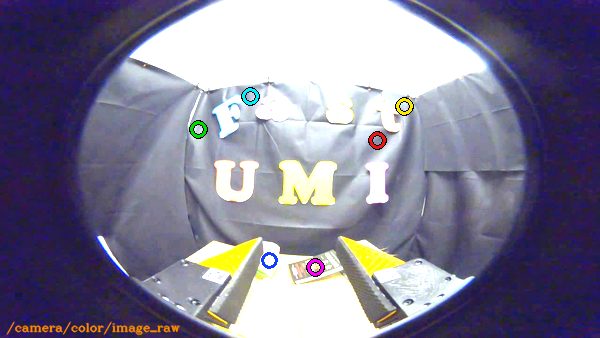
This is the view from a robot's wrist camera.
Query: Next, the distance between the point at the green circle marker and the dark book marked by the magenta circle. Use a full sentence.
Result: The Euclidean distance from the point at the green circle marker to the dark book marked by the magenta circle measures 53.2in.
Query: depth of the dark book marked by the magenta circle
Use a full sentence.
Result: The distance between the camera and the dark book marked by the magenta circle comes out to 22.5in.
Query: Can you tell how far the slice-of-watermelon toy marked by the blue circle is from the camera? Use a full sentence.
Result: In camera coordinates, the slice-of-watermelon toy marked by the blue circle has a depth of 22.9in.
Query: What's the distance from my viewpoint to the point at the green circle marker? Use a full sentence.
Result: The distance from the camera to the point at the green circle marker is 37.8in.
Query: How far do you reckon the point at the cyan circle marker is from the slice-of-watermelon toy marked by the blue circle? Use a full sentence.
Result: The vector from the point at the cyan circle marker to the slice-of-watermelon toy marked by the blue circle has a length of 51.4in.
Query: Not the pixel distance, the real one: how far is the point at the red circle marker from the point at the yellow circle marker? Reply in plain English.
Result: Straight-line distance, the point at the red circle marker to the point at the yellow circle marker: 20.0in.
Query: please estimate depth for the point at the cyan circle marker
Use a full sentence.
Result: From the viewpoint of this photo, the point at the cyan circle marker is 40.7in away.
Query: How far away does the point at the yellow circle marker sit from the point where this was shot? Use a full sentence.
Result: From the lens, the point at the yellow circle marker is about 37.4in away.
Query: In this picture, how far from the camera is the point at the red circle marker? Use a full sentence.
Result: The camera sees the point at the red circle marker at a depth of 37.7in.
